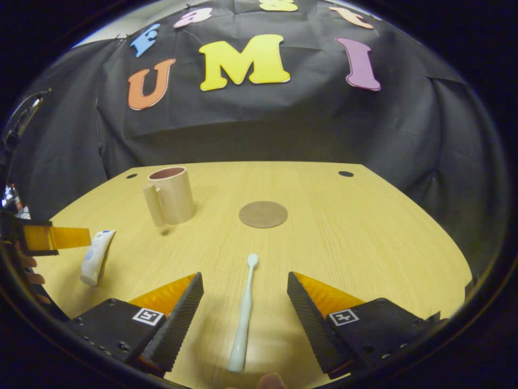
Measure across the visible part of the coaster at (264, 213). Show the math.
Actual size: about 9.2 cm
Edges: (238, 214), (287, 214)
Size in the image = 287 - 238 = 49 px
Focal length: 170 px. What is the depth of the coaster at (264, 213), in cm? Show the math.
Distance from the camera = focal length * actual size / size in the image = 170 * 9.2 / 49 = 31.9 cm
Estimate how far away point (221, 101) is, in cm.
55.6
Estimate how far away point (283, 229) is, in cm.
27.8
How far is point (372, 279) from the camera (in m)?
0.157
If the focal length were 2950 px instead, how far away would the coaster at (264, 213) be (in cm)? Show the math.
Distance from the camera = focal length * actual size / size in the image = 2950 * 9.2 / 49 = 553.9 cm
